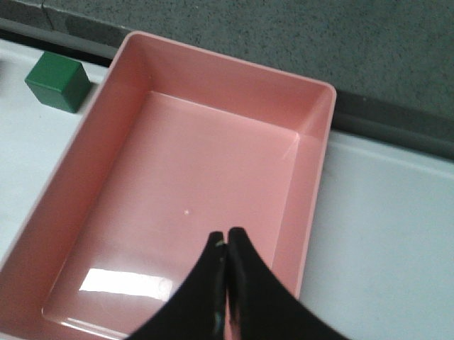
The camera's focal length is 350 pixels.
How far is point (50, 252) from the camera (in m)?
0.342
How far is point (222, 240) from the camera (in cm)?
10.4
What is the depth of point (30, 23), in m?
0.438
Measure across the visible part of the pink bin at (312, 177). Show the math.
Actual span ~ 23.9 cm
Opposite edges: (49, 179), (310, 227)
Span in the image = sqrt((310 - 49)**2 + (227 - 179)**2) = 265 px
